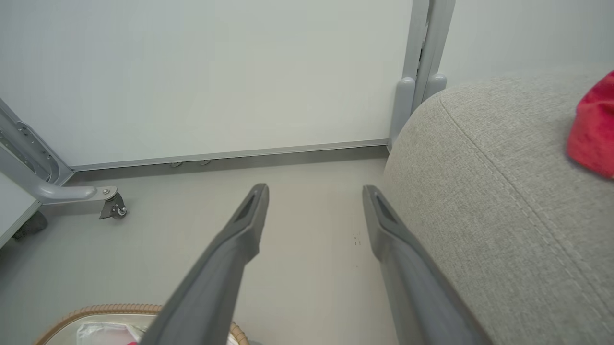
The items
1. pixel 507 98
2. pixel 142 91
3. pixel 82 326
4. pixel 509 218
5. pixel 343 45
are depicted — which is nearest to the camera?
pixel 509 218

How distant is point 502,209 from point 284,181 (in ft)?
1.707

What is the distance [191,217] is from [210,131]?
22.1 cm

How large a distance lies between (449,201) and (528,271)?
2.80 inches

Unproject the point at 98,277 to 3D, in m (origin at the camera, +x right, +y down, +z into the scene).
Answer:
(-0.446, 0.228, 0.486)

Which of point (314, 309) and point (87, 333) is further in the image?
point (314, 309)

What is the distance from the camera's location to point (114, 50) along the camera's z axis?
0.454 m

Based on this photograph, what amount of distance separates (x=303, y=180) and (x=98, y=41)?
52.6 cm

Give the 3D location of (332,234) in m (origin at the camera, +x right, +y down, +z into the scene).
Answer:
(0.056, 0.135, 0.505)

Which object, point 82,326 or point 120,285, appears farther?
point 120,285

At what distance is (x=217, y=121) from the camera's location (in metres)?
0.566

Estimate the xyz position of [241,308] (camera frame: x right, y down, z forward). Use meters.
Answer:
(-0.117, 0.246, 0.417)

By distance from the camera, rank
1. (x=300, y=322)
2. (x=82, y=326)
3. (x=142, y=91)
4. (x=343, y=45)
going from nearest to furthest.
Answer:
1. (x=82, y=326)
2. (x=300, y=322)
3. (x=343, y=45)
4. (x=142, y=91)

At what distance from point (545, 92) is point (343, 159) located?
1.617 feet

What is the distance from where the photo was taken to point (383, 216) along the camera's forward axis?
8.8 centimetres

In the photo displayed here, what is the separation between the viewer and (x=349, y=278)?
435 mm

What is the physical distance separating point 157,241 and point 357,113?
0.554 metres

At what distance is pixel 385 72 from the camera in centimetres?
49.2

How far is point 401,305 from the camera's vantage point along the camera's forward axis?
0.066 metres

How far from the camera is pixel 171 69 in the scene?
1.581 ft

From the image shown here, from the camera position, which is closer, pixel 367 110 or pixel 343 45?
pixel 343 45

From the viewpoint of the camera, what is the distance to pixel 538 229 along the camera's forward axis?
0.133 meters

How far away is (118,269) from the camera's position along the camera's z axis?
0.497 meters
